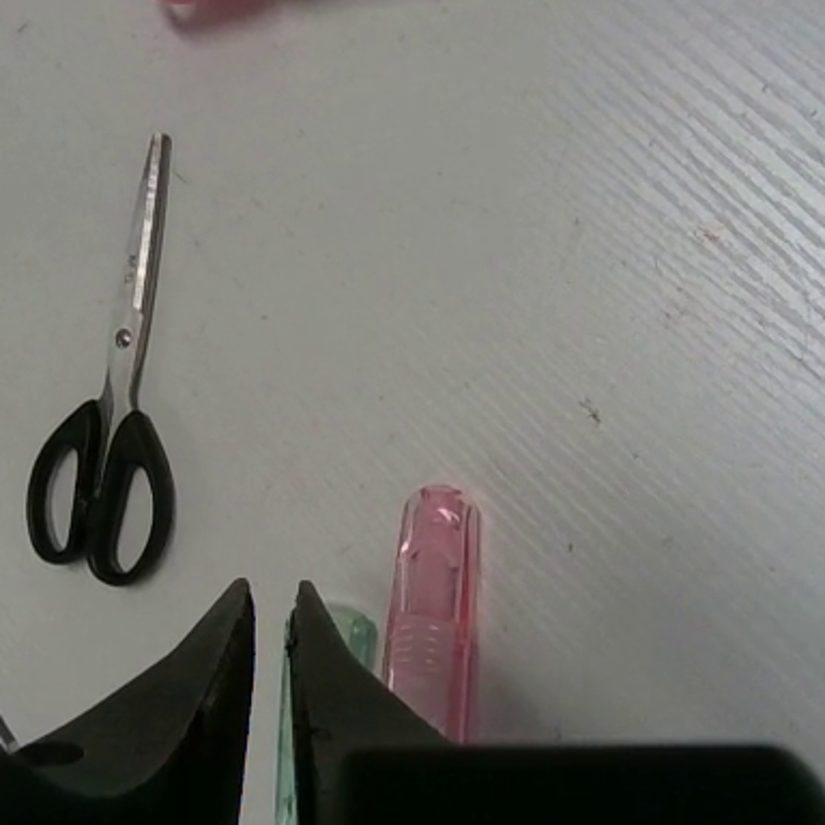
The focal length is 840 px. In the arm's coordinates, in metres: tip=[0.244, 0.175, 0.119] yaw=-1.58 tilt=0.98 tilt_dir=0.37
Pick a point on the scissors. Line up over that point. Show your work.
Scissors: pixel (108, 435)
Where the gripper would land: (456, 565)
Error right in the picture: about -0.133 m
Error up in the picture: about 0.041 m
Picture right, in the arm's axes = (cos(yaw), sin(yaw)) = (cos(-1.58), sin(-1.58)) = (-0.009, -1.000)
Picture up, in the arm's axes = (-sin(yaw), cos(yaw)) = (1.000, -0.009)
Move = error right * picture right + error up * picture up = -0.133 * (-0.009, -1.000) + 0.041 * (1.000, -0.009) = (0.042, 0.133) m
New position = tip + move = (0.244, 0.175) + (0.042, 0.133) = (0.286, 0.308) m
Length of the move = sqrt(0.042^2 + 0.133^2) = 0.139 m
Lined up already (within 0.02 m)? 0.139 >= 0.02, so no
